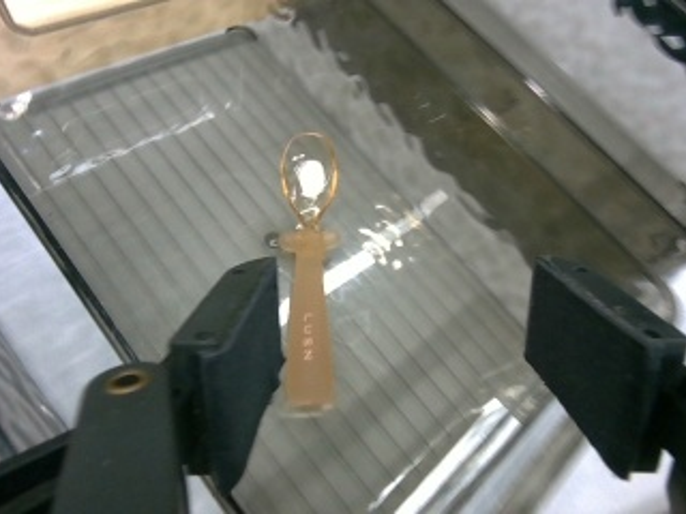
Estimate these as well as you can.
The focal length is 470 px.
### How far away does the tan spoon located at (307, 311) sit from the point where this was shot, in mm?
195 millimetres

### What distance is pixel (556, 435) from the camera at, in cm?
20.8 centimetres

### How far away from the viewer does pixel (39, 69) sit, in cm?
22.4 centimetres

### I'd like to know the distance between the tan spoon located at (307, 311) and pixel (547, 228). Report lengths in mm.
105 millimetres

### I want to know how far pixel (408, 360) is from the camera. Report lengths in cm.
20.9 centimetres

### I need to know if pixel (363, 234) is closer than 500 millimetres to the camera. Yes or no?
yes

